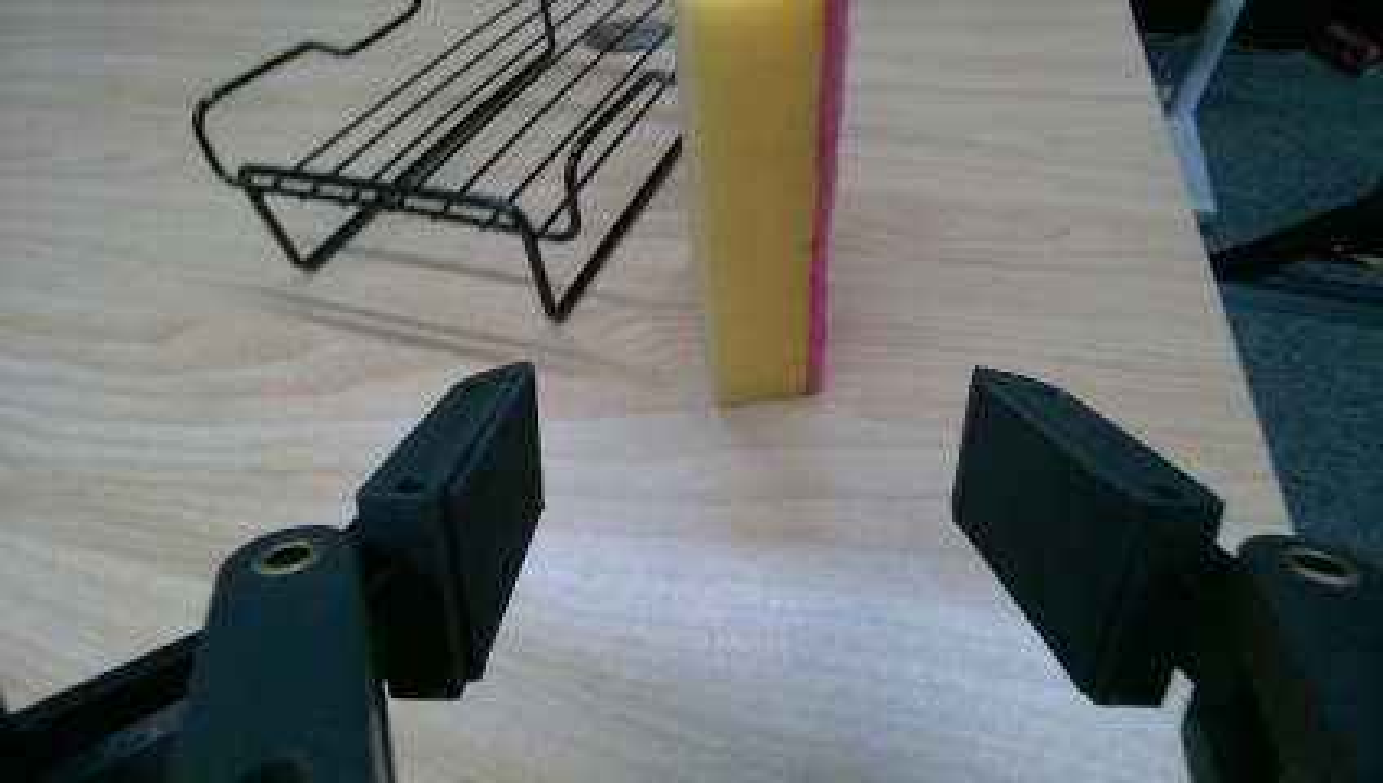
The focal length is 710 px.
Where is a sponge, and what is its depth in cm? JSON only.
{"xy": [761, 47], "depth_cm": 12.5}
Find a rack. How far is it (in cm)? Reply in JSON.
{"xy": [481, 145], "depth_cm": 31.9}
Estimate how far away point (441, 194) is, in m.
0.203
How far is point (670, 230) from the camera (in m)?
0.258
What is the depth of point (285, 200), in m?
0.301
